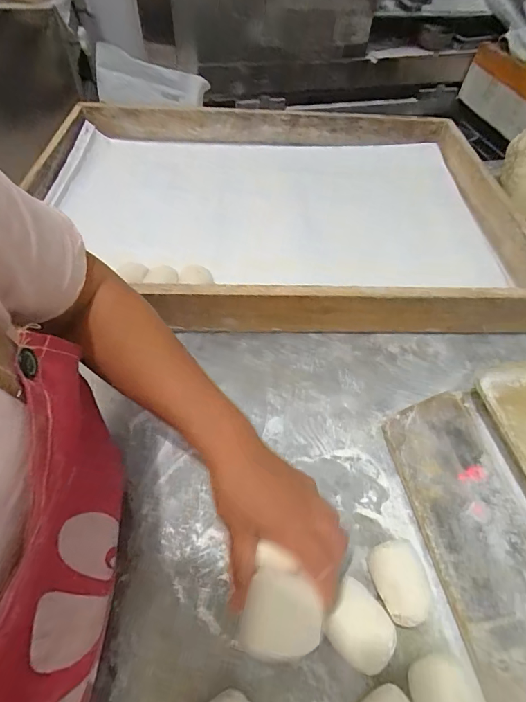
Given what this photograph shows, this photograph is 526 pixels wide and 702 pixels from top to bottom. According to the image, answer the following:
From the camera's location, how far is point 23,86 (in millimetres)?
1114

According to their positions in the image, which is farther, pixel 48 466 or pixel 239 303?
pixel 239 303

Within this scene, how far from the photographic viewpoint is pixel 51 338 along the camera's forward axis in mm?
290

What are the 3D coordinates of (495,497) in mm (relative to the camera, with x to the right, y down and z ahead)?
(215, 133, 370)

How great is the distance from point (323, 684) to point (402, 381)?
31.7 cm

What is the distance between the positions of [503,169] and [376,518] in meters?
0.730

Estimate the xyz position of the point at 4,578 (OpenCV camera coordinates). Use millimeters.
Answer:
(-127, 111, 216)

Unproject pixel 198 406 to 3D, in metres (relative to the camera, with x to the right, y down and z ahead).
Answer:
(-0.052, 0.045, 0.344)

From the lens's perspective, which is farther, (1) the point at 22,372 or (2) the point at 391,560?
(2) the point at 391,560

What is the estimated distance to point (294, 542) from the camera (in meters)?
0.330

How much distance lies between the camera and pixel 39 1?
103.9cm

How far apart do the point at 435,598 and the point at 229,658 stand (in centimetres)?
18.9

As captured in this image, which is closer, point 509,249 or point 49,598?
point 49,598

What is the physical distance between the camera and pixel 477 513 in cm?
37.6

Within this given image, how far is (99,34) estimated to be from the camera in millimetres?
1407

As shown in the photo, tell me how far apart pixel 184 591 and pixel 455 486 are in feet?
0.896

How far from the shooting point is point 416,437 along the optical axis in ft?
1.442

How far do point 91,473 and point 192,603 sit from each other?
5.89 inches

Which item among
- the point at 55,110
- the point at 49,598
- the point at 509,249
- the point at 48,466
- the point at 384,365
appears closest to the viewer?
the point at 48,466

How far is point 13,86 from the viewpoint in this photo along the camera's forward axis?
3.635 feet

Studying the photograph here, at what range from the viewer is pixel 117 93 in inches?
49.42

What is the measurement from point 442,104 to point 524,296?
1637 mm

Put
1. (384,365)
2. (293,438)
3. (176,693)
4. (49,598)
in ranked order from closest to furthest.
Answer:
(49,598) → (176,693) → (293,438) → (384,365)
